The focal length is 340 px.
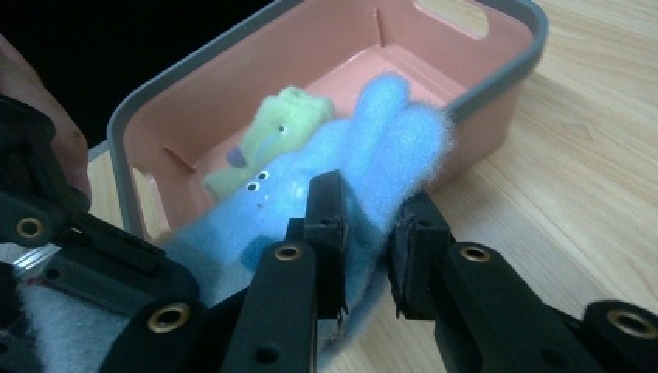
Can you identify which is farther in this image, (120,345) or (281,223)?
(281,223)

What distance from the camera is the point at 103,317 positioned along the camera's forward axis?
8.8cm

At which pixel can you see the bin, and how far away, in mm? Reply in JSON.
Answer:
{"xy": [480, 117], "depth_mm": 198}

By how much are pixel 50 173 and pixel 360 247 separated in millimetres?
78

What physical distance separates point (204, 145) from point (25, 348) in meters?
0.260

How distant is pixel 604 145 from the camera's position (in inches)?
8.95

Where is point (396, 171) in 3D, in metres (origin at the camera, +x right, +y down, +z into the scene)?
(0.016, -0.003, 0.082)

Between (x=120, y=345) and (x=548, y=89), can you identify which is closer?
(x=120, y=345)

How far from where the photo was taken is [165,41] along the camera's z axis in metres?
0.504

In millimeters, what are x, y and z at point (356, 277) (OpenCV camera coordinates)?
(7, 23, 87)

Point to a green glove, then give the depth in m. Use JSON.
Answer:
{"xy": [280, 129], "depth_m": 0.263}

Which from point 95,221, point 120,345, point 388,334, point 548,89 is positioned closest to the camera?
point 120,345

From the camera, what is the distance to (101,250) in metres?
0.088

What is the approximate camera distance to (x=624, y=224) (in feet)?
0.653

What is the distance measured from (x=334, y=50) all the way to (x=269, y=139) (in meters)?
0.133

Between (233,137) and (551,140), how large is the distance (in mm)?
273

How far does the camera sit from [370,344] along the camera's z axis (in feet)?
0.673

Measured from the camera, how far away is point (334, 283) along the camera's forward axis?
73mm

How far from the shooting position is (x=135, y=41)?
1.598 ft
